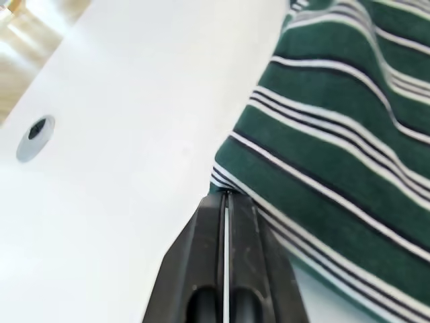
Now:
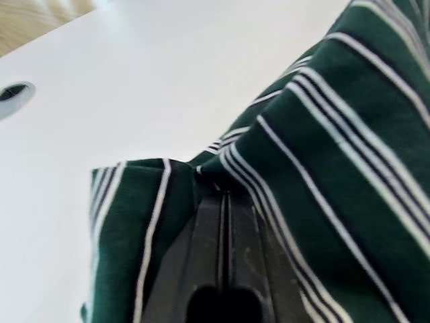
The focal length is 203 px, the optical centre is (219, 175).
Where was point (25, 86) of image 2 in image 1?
[45, 120]
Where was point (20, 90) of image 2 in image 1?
[43, 126]
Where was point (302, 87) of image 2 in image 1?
moved
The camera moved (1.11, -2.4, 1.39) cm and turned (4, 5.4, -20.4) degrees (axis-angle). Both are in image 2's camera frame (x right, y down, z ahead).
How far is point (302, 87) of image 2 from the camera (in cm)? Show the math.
Match in image 1: it moved, so can't triangulate
Estimated depth: about 7.5 cm
